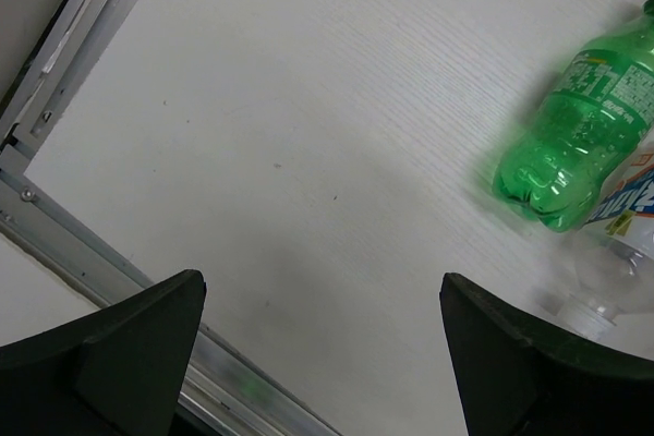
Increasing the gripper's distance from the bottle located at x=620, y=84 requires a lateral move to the left.
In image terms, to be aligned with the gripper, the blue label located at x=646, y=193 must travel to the left.
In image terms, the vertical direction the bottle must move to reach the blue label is down.
